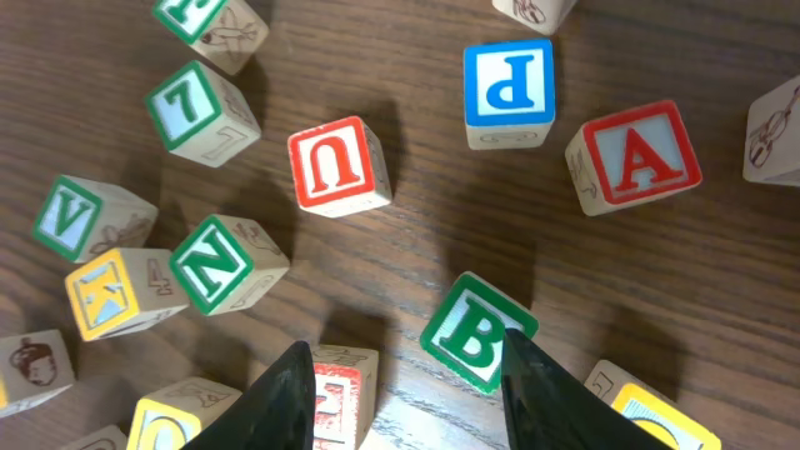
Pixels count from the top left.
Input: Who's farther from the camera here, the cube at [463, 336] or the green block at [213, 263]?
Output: The green block
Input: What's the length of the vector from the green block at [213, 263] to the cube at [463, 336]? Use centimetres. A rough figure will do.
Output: 10 cm
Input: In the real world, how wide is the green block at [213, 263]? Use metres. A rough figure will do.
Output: 0.03 m
